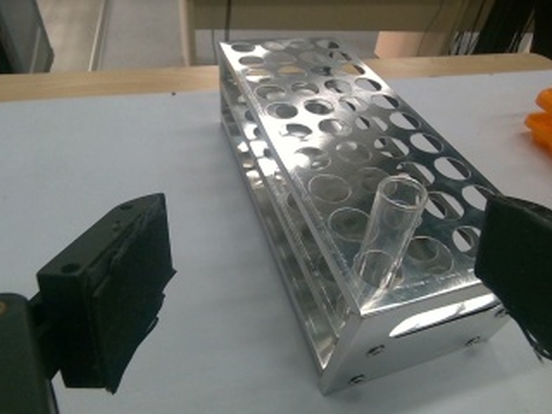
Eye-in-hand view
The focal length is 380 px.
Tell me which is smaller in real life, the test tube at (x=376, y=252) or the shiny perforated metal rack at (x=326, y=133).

the test tube

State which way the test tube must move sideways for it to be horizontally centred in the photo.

left

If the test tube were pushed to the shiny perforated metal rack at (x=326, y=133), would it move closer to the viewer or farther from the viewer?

farther

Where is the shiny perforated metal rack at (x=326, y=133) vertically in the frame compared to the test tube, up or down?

up

